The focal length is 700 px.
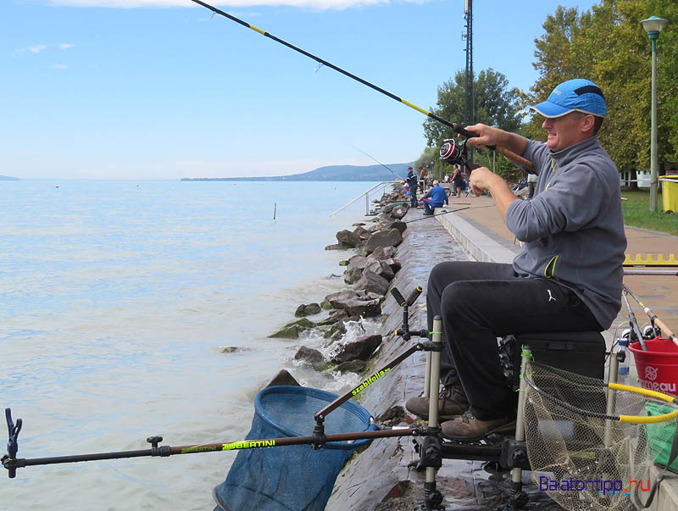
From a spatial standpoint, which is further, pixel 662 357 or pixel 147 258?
pixel 147 258

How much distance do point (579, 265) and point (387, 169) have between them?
23.6m

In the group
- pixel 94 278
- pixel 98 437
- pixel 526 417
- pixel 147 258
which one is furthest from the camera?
pixel 147 258

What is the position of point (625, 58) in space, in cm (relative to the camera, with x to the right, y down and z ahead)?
(1053, -727, 2586)

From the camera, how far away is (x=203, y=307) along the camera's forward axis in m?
15.8

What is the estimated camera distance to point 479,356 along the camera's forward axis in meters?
2.93

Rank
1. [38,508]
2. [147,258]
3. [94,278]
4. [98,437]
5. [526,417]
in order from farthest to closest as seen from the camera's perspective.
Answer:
[147,258] → [94,278] → [98,437] → [38,508] → [526,417]

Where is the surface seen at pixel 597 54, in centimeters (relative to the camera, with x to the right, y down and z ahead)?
(1131, -880, 3078)

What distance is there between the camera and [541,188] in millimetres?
3312

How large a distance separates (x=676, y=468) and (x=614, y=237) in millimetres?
910

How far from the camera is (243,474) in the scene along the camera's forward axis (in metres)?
3.37

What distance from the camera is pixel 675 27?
934 inches

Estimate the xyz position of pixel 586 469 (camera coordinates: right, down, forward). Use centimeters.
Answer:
(95, 83, 271)

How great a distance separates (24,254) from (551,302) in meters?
29.8

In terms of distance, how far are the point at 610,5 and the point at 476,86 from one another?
31768mm

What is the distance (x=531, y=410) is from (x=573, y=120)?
1216mm

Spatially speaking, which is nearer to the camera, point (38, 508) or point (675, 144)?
point (38, 508)

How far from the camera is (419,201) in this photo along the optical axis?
36.0 meters

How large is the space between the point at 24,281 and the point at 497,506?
20.6m

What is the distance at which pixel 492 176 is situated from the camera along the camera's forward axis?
3.18 meters

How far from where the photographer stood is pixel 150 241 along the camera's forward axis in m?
35.3

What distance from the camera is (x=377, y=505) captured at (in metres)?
3.50
